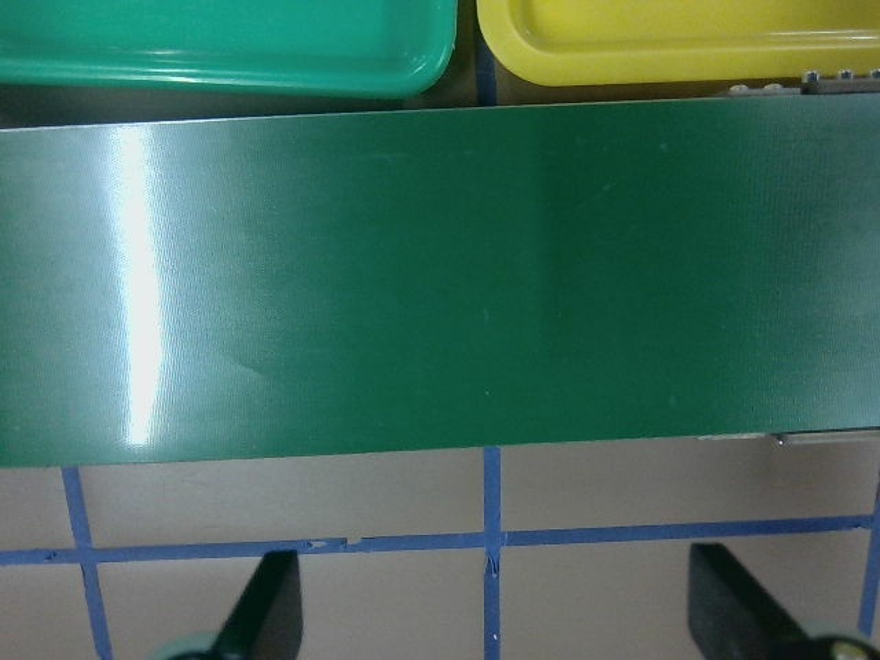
Is the yellow tray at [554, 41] less than 500 mm from where the fingers end? Write 1 for yes and 0 for no. 1
